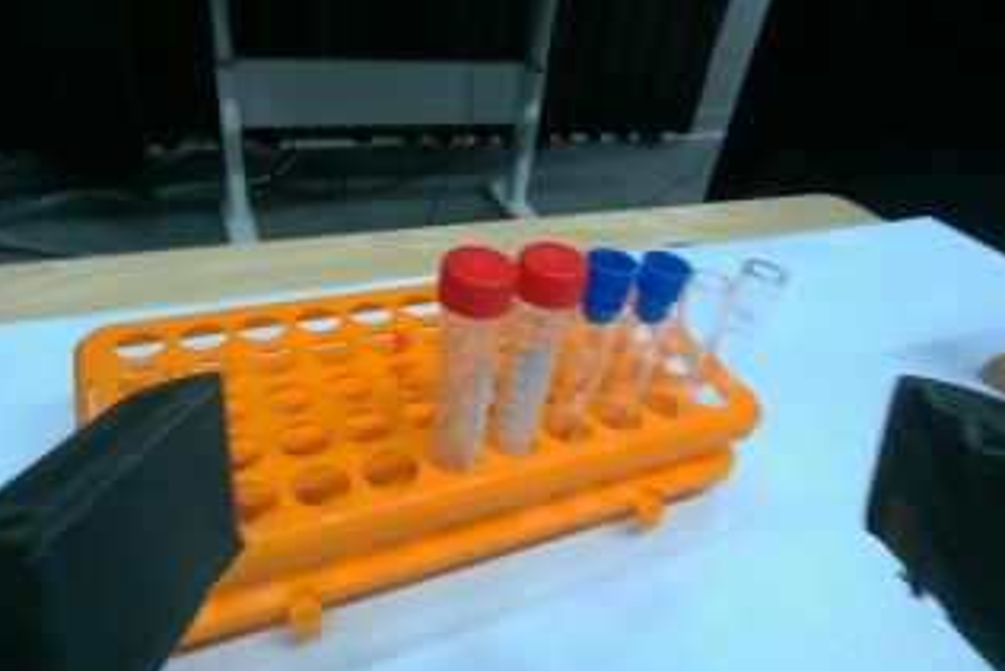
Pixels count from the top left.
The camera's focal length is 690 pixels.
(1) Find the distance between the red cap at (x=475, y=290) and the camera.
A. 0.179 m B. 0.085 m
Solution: A
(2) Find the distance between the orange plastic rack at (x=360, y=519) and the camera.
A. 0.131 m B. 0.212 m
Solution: B
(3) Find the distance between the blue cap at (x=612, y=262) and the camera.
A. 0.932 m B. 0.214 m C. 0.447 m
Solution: B
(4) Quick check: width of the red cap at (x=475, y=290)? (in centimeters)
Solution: 1.9 cm
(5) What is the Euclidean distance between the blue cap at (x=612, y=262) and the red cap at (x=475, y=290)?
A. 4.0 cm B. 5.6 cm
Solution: B
